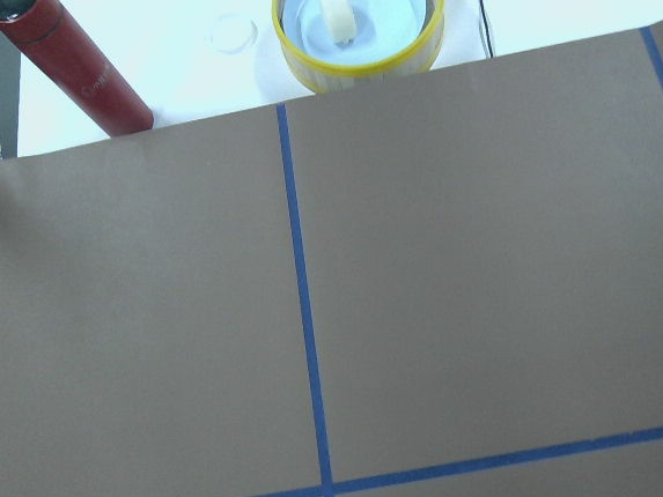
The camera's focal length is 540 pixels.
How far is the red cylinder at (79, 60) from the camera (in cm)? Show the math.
Real span ~ 5.3 cm
Opposite edges: (56, 84), (95, 44)
Span in pixels = sqrt((95 - 56)**2 + (84 - 44)**2) = 56 px
Distance from the camera = focal length * real span / span in pixels = 540 * 5.3 / 56 = 51.1 cm
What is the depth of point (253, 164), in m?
0.554
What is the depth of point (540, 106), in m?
0.542
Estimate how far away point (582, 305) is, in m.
0.487
